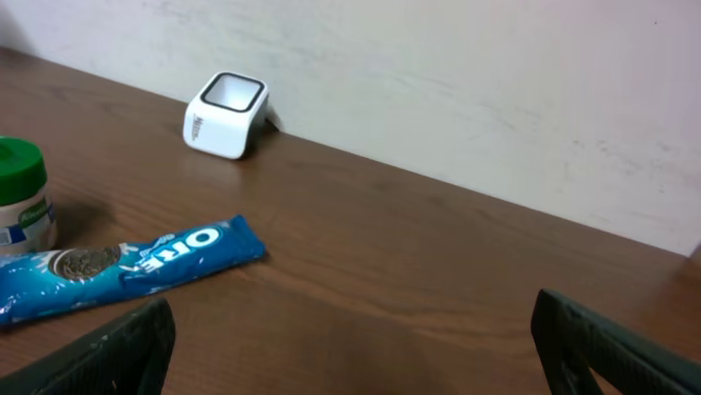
(1) Suppose the gripper grabbed at its current spot and missed the ribbed green lid; from the camera's view, was the miss to the left or right of the ribbed green lid?
Solution: Right
(2) If you faced the camera, which of your ears, left or right, would be farther from the ribbed green lid?
Solution: Left
(3) Suppose the blue Oreo pack and a cup placed at the exact middle of the image trade positions. Which way does the cup travel, left or right?
Solution: Left
